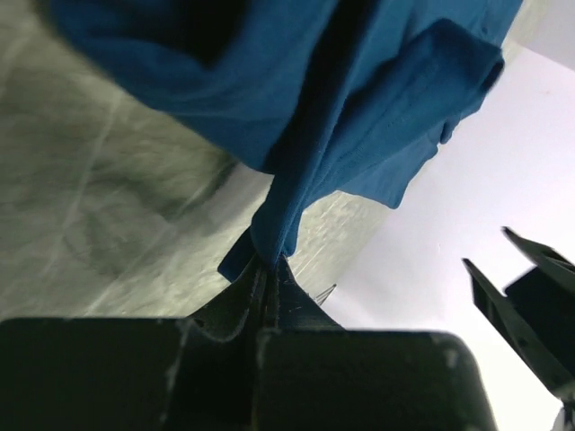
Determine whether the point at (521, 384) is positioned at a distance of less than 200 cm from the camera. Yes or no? Yes
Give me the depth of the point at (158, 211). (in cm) 12.3 cm
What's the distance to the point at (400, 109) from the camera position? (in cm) 17.7 cm
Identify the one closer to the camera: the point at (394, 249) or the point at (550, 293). The point at (550, 293)
